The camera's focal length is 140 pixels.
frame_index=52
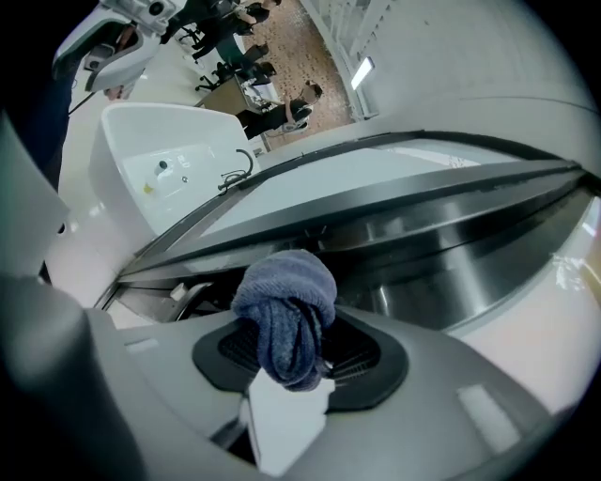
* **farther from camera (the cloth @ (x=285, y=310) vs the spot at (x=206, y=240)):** The spot at (x=206, y=240).
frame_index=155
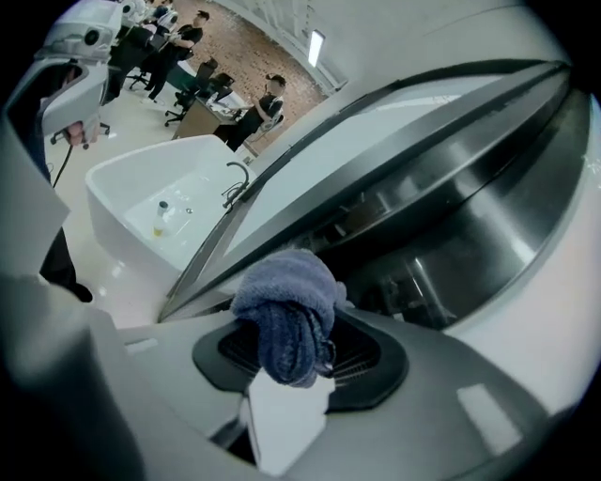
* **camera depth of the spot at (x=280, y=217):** 194 mm.
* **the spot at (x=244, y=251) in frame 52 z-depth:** 187 mm.
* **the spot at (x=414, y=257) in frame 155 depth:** 92 mm.
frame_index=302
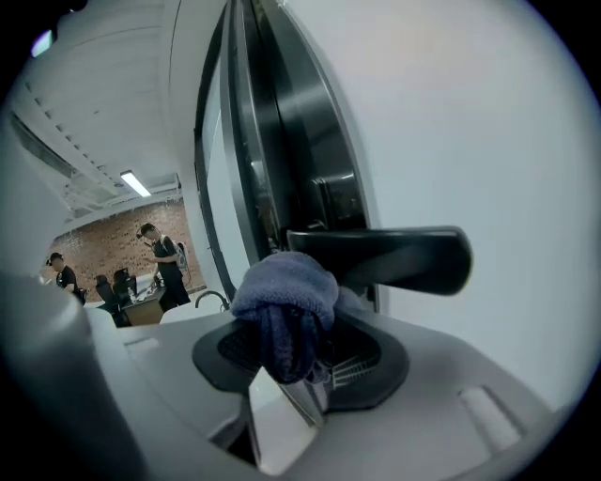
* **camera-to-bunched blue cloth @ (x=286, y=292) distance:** 77 mm.
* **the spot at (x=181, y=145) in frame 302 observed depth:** 1545 mm.
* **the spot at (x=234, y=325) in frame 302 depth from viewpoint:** 68 mm.
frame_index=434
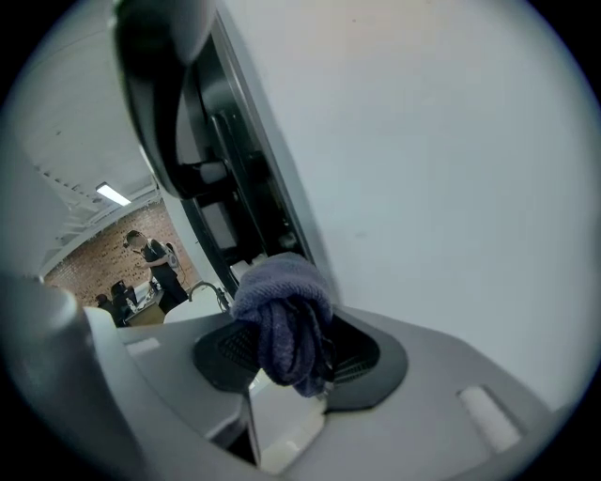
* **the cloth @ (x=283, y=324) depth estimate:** 76 mm.
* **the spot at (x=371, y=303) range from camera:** 92 mm.
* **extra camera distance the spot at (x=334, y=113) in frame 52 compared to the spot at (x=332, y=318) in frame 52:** 2699 mm.
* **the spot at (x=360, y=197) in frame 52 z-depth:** 166 mm.
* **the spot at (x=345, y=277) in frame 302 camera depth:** 94 mm.
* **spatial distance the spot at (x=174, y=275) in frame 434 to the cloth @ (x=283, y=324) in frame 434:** 2396 mm.
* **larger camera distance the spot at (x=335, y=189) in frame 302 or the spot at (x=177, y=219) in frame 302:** The spot at (x=177, y=219) in frame 302.
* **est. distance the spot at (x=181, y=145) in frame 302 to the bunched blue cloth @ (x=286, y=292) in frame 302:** 2710 mm.
